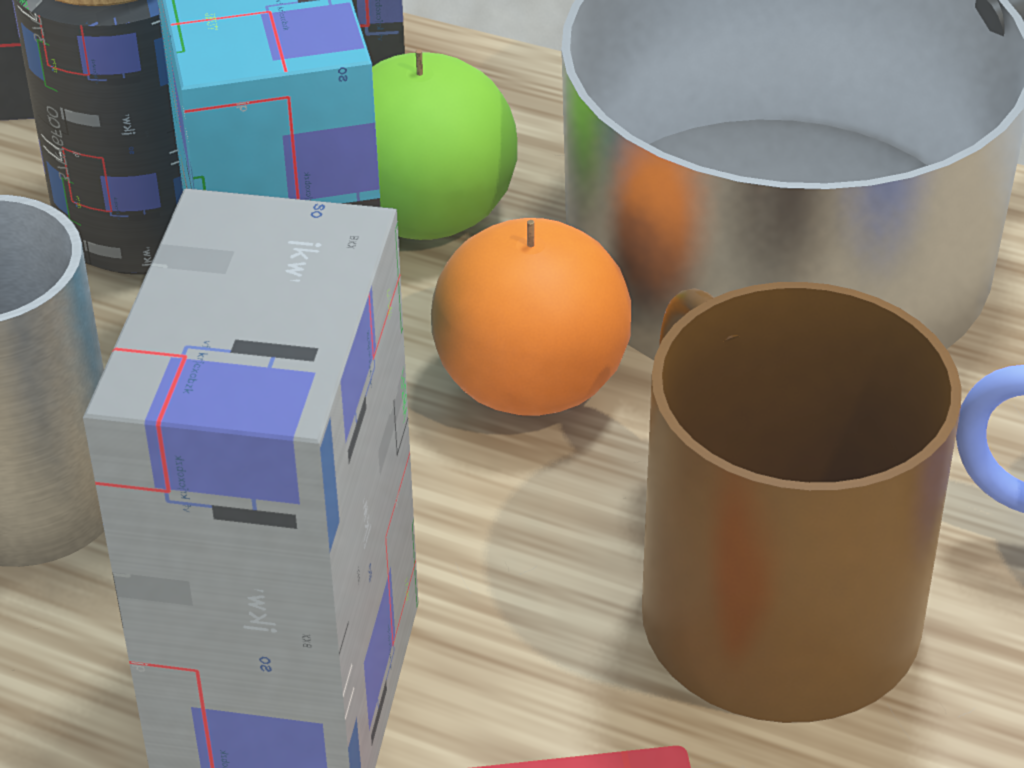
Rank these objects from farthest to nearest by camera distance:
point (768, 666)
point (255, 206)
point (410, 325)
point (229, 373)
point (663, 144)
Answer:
point (663, 144)
point (410, 325)
point (768, 666)
point (255, 206)
point (229, 373)

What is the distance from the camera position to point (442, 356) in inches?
31.42

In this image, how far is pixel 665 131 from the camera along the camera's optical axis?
3.057 ft

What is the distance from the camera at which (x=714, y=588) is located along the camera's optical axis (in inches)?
26.94

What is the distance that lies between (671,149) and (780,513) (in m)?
0.306

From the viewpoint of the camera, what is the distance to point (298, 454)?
574 millimetres

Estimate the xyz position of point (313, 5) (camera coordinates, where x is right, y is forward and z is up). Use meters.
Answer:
(-0.062, 0.716, 0.119)

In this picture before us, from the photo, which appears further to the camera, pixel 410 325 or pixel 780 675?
pixel 410 325

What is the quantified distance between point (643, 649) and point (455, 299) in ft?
0.456

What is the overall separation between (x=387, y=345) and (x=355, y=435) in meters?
0.041

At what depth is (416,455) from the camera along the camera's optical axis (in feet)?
2.635

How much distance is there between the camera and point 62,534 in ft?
2.500

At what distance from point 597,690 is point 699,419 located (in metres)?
0.093

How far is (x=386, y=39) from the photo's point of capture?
941 mm

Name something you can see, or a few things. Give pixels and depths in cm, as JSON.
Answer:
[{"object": "pot", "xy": [797, 127], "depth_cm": 93.7}]

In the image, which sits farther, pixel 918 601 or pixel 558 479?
pixel 558 479

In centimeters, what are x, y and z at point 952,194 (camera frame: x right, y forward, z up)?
(15.1, 78.0, 6.5)

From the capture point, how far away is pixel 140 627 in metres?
0.631
